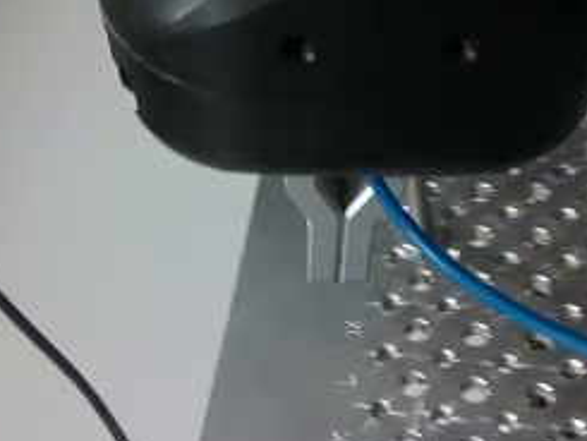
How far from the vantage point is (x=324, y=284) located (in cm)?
27.7

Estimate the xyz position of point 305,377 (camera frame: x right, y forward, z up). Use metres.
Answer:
(0.004, 0.258, -0.056)

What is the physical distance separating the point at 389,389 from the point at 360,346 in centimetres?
1.9

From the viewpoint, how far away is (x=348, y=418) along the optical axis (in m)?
0.247

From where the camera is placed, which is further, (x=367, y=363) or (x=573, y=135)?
(x=573, y=135)

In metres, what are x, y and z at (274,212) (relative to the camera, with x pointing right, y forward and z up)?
(-0.008, 0.301, 0.003)

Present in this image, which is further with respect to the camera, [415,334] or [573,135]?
[573,135]

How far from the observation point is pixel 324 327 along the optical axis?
10.52 inches

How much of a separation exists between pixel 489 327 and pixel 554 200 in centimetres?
5.8

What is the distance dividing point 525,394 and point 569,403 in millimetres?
13

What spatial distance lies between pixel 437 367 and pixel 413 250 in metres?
0.048

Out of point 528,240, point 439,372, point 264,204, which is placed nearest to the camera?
point 439,372

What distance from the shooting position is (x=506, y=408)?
0.237 m

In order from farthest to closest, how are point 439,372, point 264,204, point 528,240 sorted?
point 264,204, point 528,240, point 439,372

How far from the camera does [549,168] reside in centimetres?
28.3

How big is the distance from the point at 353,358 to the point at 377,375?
0.42 inches

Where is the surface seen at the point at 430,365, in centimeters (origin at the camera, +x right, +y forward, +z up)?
(4.7, 25.1, -5.0)

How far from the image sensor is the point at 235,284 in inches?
11.25

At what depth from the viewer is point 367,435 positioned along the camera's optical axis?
242mm

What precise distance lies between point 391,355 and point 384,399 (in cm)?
1.7

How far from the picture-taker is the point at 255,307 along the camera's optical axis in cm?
27.8

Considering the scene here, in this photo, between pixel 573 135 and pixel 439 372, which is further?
pixel 573 135

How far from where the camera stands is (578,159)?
0.926 feet
